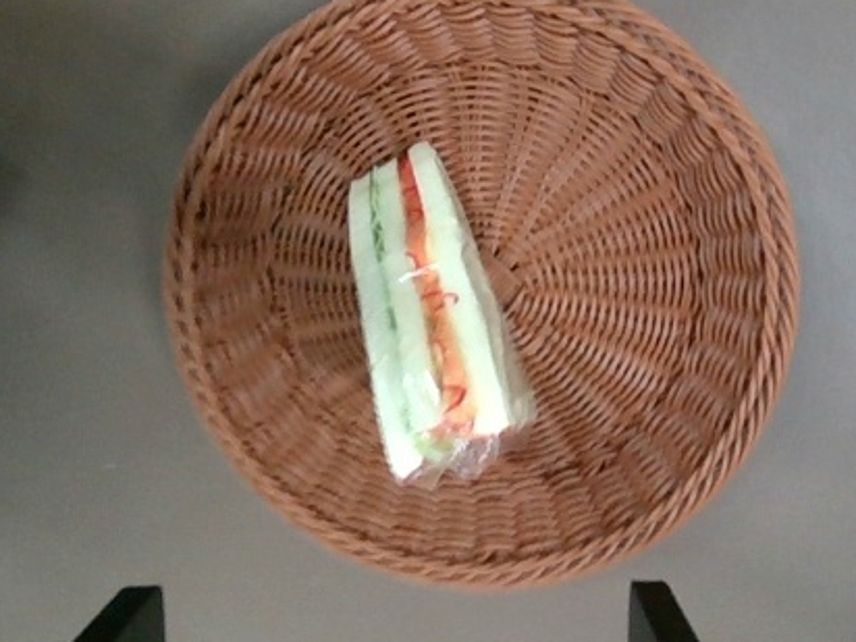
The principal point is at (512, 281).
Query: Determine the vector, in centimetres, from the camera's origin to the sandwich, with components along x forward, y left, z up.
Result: 33.0, 3.3, -1.3
